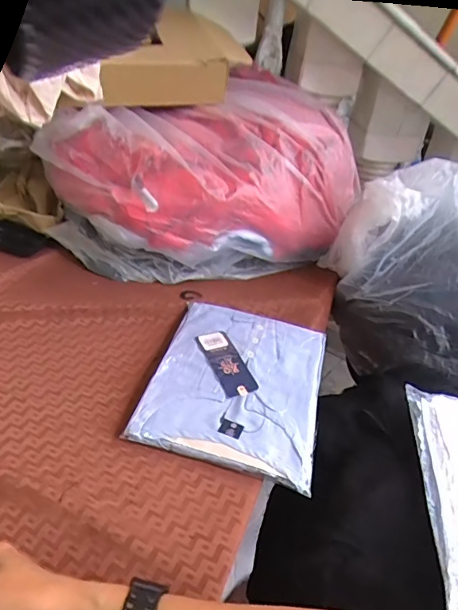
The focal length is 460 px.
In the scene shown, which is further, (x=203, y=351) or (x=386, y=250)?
(x=386, y=250)

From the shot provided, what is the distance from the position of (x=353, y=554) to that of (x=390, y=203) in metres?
0.48

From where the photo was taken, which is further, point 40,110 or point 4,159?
point 4,159

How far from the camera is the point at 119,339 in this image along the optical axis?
669 mm

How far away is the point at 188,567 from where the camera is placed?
42.8 cm

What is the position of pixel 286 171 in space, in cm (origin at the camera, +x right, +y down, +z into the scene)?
(9.3, -21.7, 73.6)

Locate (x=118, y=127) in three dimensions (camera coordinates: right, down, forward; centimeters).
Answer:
(-16.3, -26.1, 66.9)

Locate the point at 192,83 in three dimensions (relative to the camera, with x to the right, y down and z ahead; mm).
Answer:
(-58, -358, 734)

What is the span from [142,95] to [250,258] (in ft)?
1.06

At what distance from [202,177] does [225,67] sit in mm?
201

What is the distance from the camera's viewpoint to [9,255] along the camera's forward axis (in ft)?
2.45

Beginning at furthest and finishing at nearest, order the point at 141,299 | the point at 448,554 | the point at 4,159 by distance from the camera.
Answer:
1. the point at 4,159
2. the point at 141,299
3. the point at 448,554

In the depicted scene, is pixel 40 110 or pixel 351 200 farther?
pixel 351 200

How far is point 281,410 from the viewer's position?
56.5 centimetres

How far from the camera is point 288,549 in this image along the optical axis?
0.52m

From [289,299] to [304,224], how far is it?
5.04 inches

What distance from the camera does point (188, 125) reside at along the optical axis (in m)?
0.72

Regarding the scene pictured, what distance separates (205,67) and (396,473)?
0.64 meters

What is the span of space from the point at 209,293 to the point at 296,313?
0.15 metres

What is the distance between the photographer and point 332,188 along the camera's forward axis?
785mm

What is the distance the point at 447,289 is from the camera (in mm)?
681

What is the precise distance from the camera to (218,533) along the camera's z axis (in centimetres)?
45.7

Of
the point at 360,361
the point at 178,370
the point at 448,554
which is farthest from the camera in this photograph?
the point at 360,361
